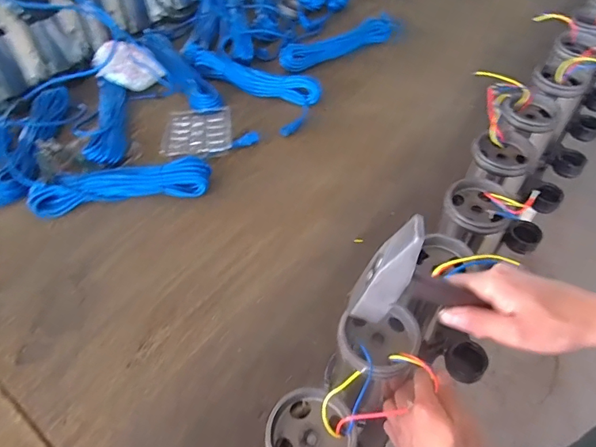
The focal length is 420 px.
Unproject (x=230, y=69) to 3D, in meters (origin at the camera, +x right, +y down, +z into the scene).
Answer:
(-0.174, -0.397, 1.097)

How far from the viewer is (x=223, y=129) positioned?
39.13 inches

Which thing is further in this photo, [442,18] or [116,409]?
[442,18]

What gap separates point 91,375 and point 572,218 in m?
2.117

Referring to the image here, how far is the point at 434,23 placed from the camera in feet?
4.257

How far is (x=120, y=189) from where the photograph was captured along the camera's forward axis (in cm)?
85.6

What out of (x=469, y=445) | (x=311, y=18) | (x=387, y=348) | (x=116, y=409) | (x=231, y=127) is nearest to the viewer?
(x=469, y=445)

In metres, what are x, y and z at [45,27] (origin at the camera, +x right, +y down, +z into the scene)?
(-0.624, -0.484, 1.046)

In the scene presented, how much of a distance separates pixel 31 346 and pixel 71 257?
0.169m

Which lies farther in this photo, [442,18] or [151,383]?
[442,18]

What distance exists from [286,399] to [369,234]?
44.1 cm

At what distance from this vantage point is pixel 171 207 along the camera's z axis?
0.879 m

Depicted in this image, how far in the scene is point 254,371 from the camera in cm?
64.4

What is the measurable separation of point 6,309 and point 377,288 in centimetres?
64.7

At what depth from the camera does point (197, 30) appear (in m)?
1.299

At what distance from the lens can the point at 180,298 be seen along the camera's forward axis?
0.720m

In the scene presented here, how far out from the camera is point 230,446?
0.578 metres

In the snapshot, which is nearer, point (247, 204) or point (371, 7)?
point (247, 204)

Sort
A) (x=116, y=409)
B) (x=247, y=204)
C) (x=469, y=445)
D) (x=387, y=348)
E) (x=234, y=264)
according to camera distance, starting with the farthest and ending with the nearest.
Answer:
1. (x=247, y=204)
2. (x=234, y=264)
3. (x=116, y=409)
4. (x=387, y=348)
5. (x=469, y=445)

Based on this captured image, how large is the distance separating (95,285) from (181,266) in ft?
0.493

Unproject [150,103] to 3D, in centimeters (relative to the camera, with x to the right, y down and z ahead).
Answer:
(-36.6, -29.6, 105.1)

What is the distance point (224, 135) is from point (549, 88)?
665 mm

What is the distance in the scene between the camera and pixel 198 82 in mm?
1055
